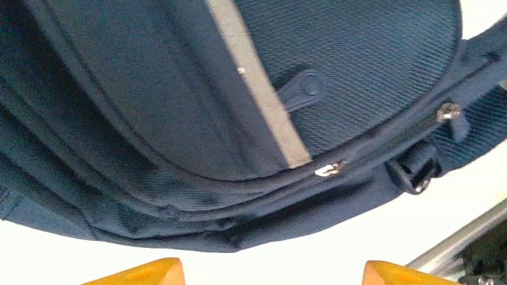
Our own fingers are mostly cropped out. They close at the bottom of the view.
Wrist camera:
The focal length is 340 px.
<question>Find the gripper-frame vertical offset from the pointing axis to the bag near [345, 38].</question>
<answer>0.053 metres up</answer>
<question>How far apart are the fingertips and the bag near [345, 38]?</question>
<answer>about 0.097 metres</answer>
